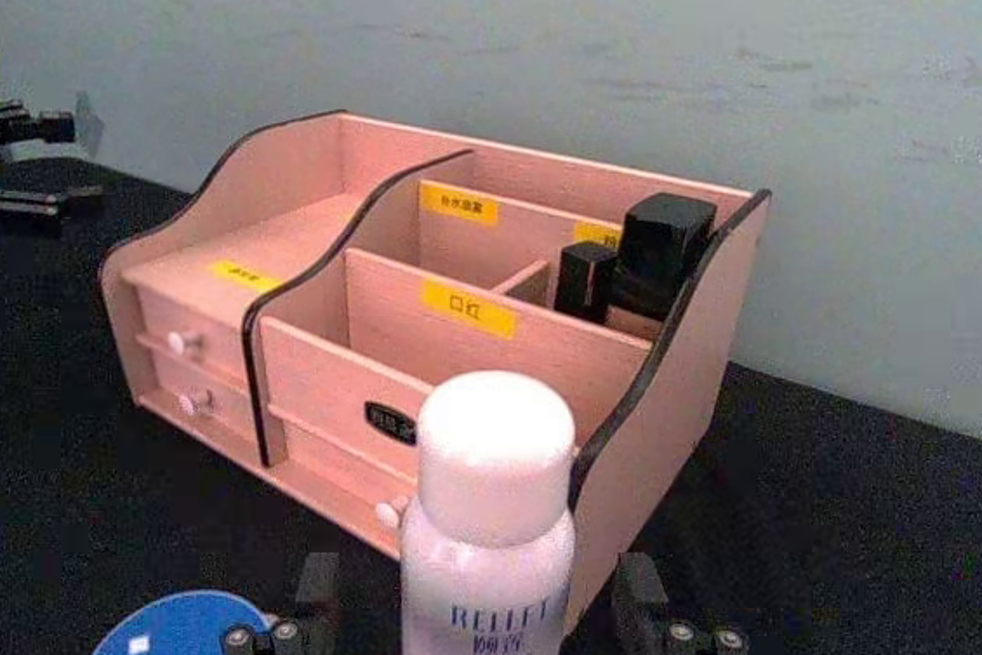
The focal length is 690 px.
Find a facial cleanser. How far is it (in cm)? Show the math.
Pixel: (485, 548)
Edge pixels: (400, 545), (574, 545)
Apparent size = 574 - 400 = 174 px
True size ~ 4.1 cm
Distance from the camera = focal length * true size / apparent size = 690 * 4.1 / 174 = 16.3 cm
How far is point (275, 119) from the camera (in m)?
0.620
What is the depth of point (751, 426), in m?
0.391
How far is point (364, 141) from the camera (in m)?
0.448
